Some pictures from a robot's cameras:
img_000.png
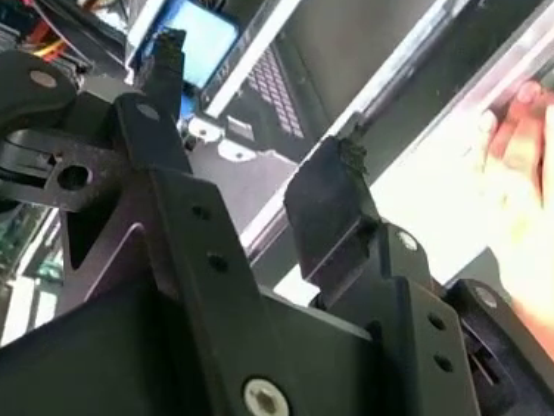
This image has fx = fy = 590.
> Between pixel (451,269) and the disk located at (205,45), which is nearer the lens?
the disk located at (205,45)
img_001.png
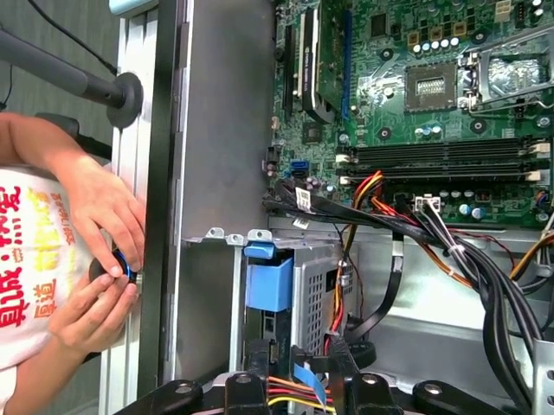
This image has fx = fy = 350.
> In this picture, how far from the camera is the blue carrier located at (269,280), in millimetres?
204 mm
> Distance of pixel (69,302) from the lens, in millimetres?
427 mm
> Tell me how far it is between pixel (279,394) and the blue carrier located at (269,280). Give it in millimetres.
65 mm
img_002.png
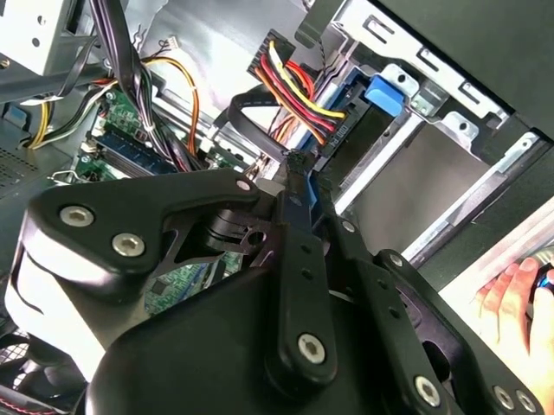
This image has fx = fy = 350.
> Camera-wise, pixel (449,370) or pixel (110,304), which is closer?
pixel (110,304)
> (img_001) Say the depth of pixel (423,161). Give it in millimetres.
292 mm
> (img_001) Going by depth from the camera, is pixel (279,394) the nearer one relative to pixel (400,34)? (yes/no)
yes
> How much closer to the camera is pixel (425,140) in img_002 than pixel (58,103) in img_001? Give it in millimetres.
1743 mm
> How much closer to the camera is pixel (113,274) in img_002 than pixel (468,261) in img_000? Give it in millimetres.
488 mm
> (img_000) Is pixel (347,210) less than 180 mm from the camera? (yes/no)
yes
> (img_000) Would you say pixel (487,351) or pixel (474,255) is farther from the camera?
pixel (474,255)
